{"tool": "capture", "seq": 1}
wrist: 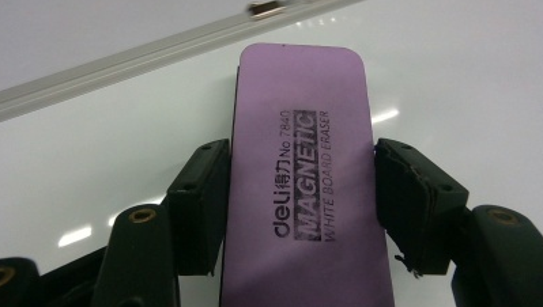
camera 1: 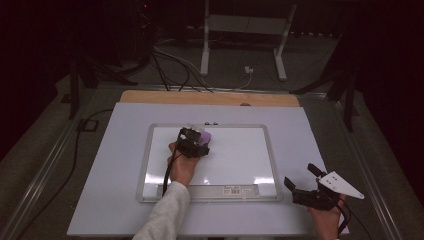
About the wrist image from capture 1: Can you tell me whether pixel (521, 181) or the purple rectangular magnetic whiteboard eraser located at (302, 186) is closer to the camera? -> The purple rectangular magnetic whiteboard eraser located at (302, 186)
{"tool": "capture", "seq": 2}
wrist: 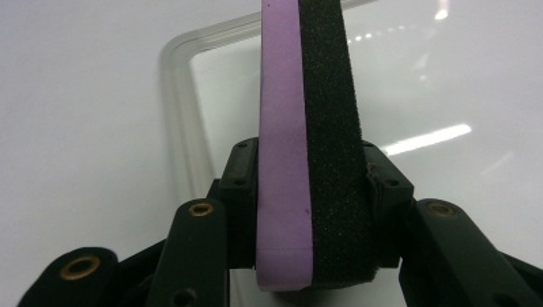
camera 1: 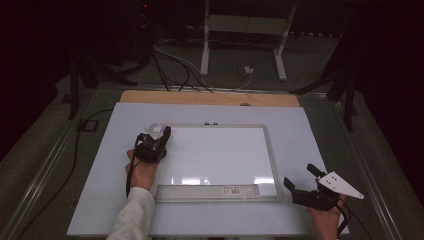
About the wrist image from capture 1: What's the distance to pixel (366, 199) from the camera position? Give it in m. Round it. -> 0.09 meters
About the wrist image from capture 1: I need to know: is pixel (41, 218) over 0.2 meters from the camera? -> No
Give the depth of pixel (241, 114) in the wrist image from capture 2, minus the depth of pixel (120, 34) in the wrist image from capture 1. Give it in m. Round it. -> -0.03 meters
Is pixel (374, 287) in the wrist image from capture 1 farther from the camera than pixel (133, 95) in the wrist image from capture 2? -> No
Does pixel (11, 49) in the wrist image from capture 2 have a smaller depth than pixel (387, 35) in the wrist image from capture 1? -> No
